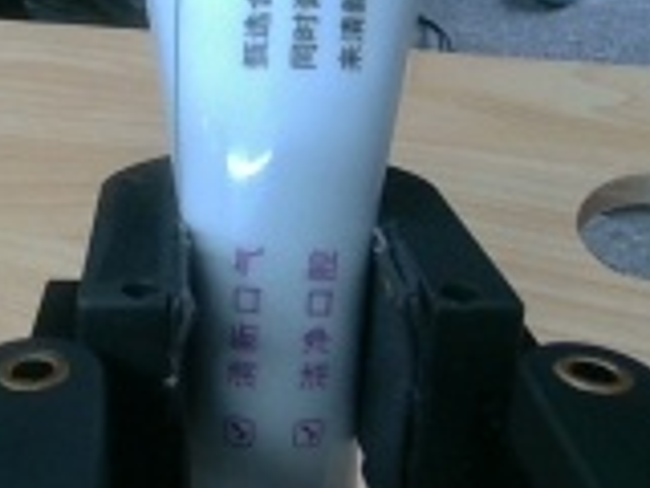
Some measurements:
* **pixel x=574, y=128 depth (from camera):** 14.7 in
* **pixel x=574, y=209 vs pixel x=538, y=384 closest:** Pixel x=538, y=384
* **pixel x=274, y=420 depth estimate:** 3.6 in
* **distance camera to pixel x=229, y=229:** 3.3 in
* **pixel x=75, y=172 camera depth:** 16.0 in
* **pixel x=38, y=217 z distance from camera:** 15.4 in
